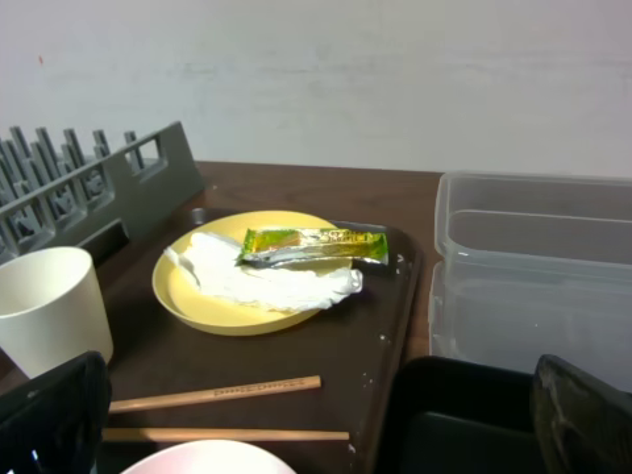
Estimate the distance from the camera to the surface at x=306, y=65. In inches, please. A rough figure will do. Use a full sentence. The surface at x=306, y=65 is at a depth of 23 inches.
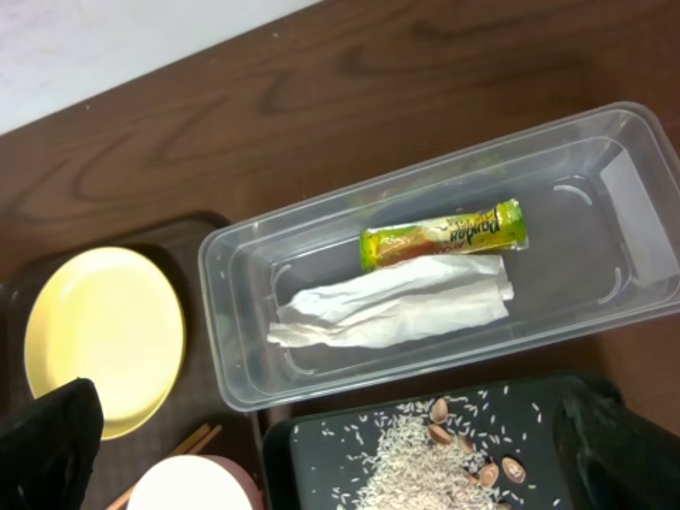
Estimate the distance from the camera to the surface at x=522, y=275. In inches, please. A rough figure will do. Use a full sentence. The surface at x=522, y=275 is at a depth of 15 inches.
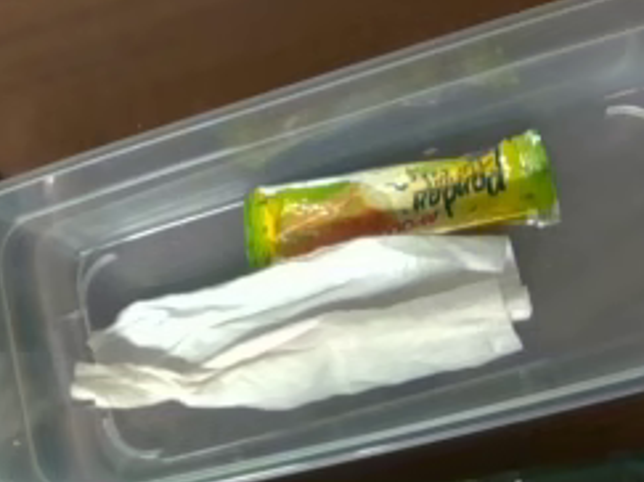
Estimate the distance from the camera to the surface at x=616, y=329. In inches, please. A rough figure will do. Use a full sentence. The surface at x=616, y=329 is at a depth of 15 inches.
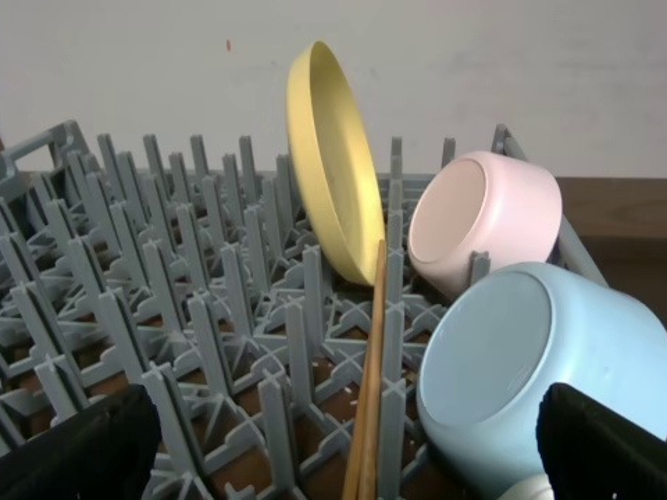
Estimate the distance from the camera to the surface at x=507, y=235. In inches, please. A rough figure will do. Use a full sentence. The surface at x=507, y=235 is at a depth of 11 inches.
